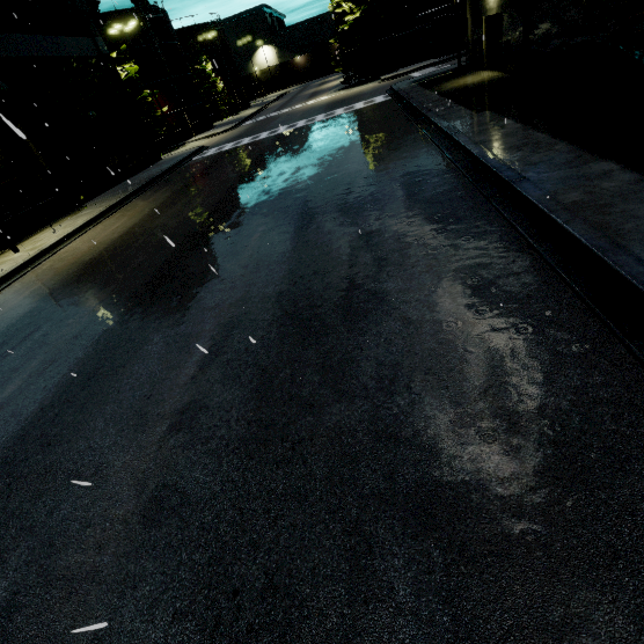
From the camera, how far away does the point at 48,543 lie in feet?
12.7

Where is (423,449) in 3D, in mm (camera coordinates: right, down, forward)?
(948, 1186, 3499)

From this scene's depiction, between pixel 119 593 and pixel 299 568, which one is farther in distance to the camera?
pixel 119 593

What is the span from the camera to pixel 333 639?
2595 millimetres

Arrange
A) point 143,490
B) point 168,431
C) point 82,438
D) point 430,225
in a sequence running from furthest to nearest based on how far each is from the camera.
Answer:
point 430,225 > point 82,438 > point 168,431 > point 143,490

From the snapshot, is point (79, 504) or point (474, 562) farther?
point (79, 504)

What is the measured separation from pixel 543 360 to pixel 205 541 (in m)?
3.75

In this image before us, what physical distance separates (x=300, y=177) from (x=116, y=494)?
37.9ft

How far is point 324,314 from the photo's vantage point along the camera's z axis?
18.9 ft

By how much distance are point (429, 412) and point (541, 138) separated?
8.21 m

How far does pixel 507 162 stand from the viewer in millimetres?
7941

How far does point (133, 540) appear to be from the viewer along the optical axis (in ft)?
11.9

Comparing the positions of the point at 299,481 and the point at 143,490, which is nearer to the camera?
the point at 299,481

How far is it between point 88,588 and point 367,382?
323 cm

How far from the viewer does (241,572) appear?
10.2 ft

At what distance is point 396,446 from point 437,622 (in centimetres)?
135

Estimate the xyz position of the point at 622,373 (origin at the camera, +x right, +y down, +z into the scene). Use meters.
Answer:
(2.86, 0.48, 3.53)

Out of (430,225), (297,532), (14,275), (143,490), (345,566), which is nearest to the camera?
(345,566)

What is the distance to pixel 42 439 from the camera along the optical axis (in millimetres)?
5262

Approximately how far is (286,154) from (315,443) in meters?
16.6

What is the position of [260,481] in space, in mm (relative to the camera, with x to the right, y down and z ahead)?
(-611, 1570, 3734)

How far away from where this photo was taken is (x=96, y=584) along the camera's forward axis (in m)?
3.38

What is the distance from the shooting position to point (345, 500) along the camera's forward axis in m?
3.33
